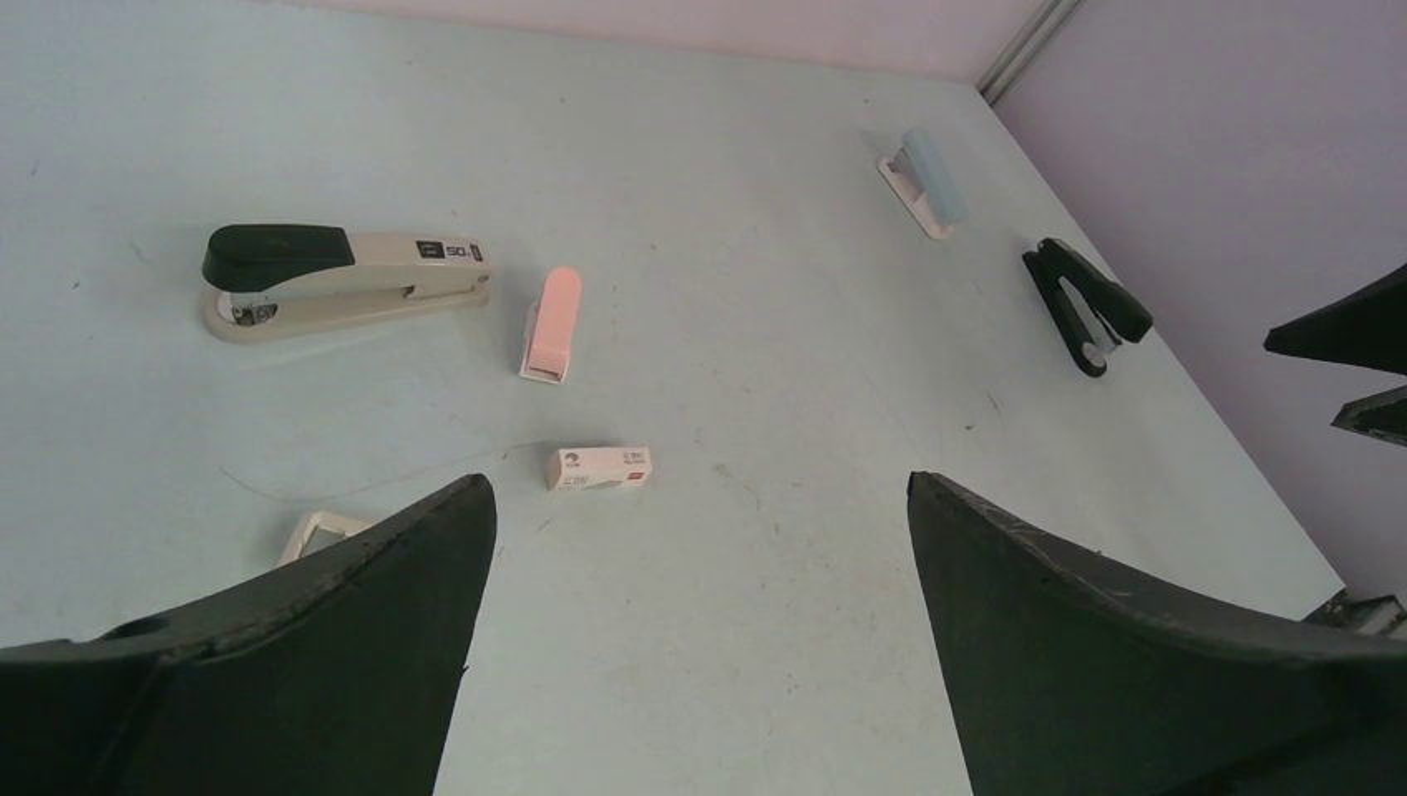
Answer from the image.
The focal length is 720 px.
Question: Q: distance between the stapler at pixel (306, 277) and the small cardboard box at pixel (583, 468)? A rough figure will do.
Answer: The distance is about 18cm.

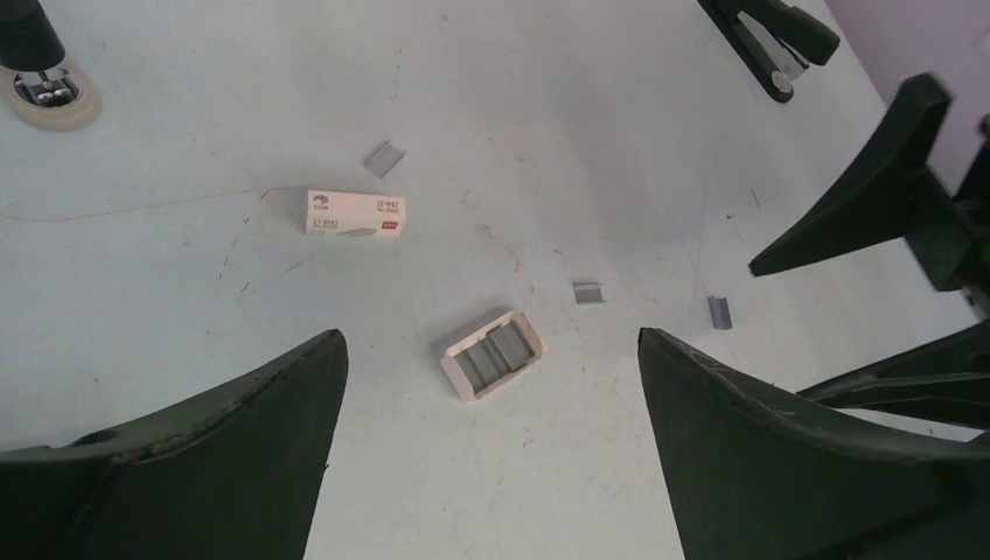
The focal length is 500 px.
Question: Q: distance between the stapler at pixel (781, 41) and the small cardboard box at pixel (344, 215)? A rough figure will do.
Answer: The distance is about 51cm.

